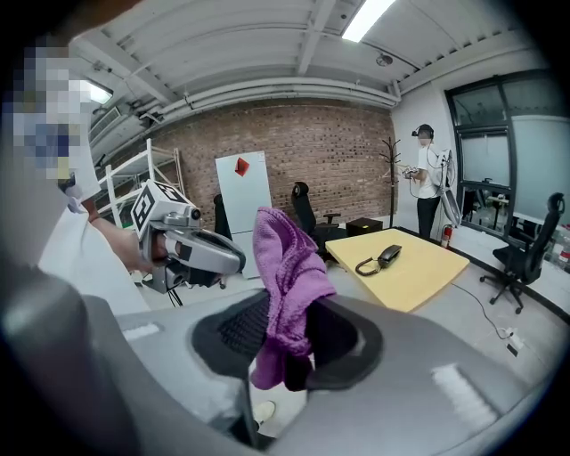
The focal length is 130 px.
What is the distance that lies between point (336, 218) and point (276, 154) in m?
1.47

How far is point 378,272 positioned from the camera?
1.597 feet

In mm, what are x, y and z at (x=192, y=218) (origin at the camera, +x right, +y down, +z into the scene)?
(-138, -12, 170)

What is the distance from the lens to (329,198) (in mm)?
2189

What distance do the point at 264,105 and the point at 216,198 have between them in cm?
161.2

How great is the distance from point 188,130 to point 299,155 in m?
1.85

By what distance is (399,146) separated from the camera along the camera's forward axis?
6.519 ft

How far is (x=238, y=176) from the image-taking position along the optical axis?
132.6cm

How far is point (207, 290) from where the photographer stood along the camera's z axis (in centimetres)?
152.4

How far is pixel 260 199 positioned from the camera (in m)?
1.44

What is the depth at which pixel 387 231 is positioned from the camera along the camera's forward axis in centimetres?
89.6

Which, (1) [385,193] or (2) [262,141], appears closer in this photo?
(2) [262,141]

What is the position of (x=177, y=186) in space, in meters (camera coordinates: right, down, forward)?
(-1.707, -0.627, 1.680)

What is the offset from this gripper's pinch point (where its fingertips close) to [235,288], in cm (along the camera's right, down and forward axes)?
(-66.7, 72.8, 145.7)

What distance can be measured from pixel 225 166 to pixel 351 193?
2.01 metres

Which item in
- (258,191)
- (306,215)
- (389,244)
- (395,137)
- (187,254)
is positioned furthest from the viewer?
(395,137)

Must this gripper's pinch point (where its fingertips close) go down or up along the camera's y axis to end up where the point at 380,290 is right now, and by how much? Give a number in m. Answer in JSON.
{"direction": "down", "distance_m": 0.174}

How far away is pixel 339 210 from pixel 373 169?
103.9cm

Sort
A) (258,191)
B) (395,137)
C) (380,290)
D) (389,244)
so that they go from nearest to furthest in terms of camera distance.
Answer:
(380,290) < (389,244) < (258,191) < (395,137)

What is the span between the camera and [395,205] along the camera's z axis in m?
2.41

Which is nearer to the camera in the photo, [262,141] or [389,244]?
[389,244]

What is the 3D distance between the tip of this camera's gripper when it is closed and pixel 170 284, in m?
0.17

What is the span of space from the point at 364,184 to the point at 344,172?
1.590 ft

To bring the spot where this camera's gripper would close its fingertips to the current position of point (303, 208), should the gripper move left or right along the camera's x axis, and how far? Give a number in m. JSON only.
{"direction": "right", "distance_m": 0.191}

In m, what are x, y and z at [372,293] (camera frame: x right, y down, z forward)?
(0.299, 0.235, 0.401)

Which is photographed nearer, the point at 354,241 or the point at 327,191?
the point at 354,241

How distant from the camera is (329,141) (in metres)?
1.92
